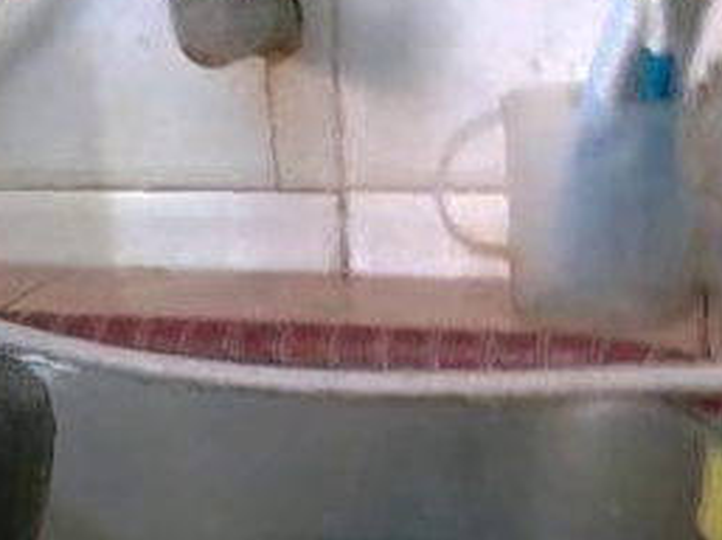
What depth would a depth sensor at the camera report for pixel (x=49, y=133), in cm? -> 50.0 cm
What depth would a depth sensor at the camera report for pixel (x=245, y=246), in cm? -> 48.8 cm
What depth would a depth sensor at the camera report for pixel (x=700, y=133), in cm? -> 35.2 cm
What depth would a depth sensor at the camera report for pixel (x=456, y=358), in cm? -> 39.0 cm
What depth would a depth sensor at the camera report for pixel (x=181, y=85), in cm? -> 47.7 cm
What depth would a depth sensor at the camera report for pixel (x=220, y=9), in cm? -> 39.1 cm
